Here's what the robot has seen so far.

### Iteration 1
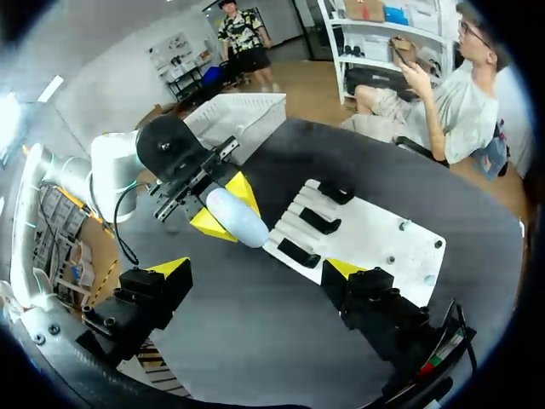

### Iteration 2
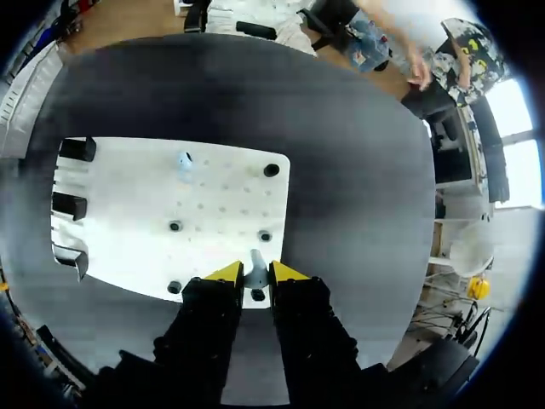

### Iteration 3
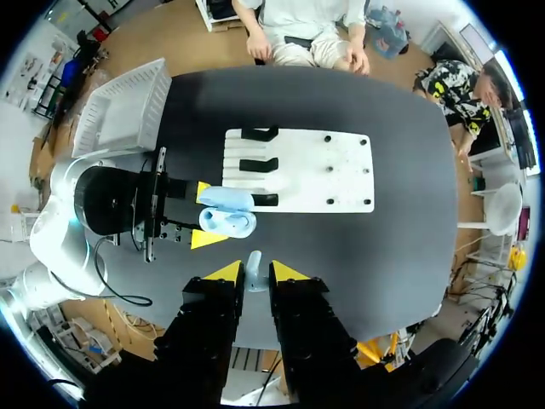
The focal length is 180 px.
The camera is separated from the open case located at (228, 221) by 0.152 metres.
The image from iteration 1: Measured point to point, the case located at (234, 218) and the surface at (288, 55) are 4.408 metres apart.
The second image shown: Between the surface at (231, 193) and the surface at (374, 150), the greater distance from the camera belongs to the surface at (374, 150).
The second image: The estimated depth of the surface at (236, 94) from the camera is 0.175 metres.
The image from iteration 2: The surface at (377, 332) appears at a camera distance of 0.212 metres.
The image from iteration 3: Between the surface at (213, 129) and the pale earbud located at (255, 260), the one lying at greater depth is the surface at (213, 129).
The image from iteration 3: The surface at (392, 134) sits 0.320 metres from the camera.
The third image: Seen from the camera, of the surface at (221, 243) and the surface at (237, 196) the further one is the surface at (221, 243).
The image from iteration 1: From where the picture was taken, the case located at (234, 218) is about 0.121 metres away.
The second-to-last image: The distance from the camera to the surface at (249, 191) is 0.167 metres.
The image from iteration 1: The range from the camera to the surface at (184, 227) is 0.393 metres.
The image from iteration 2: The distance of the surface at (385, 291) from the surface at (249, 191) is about 0.268 metres.
